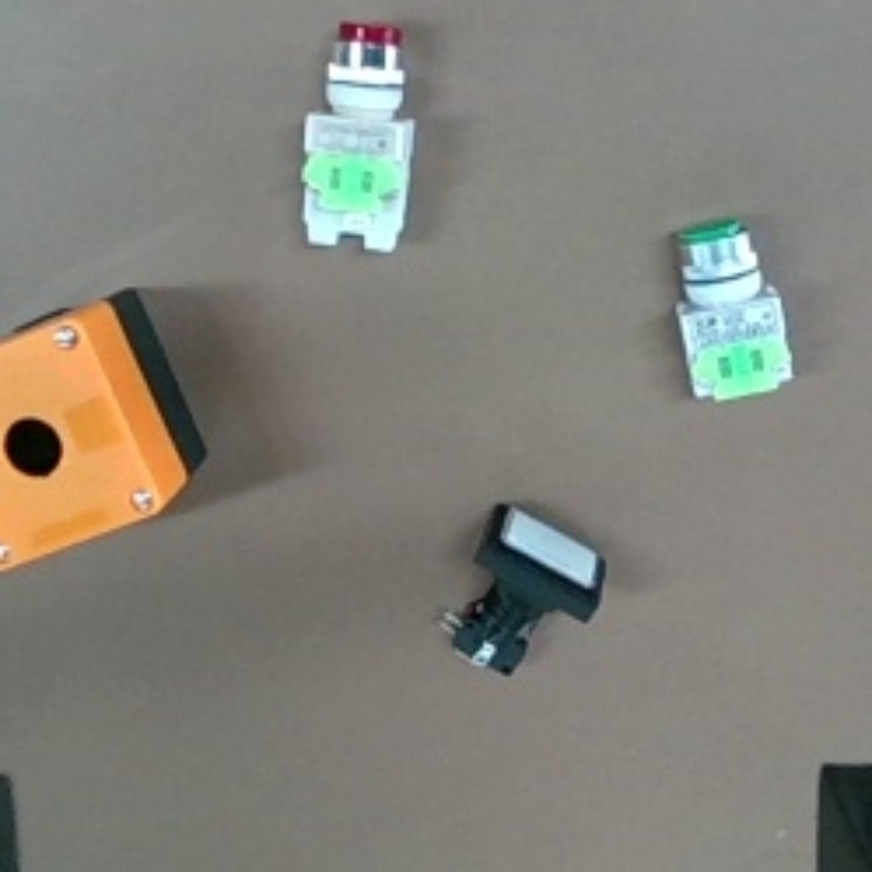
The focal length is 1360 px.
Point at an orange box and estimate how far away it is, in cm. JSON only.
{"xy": [61, 432], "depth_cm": 47.5}
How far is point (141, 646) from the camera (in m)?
0.559
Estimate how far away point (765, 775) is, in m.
0.558
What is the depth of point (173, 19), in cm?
51.2
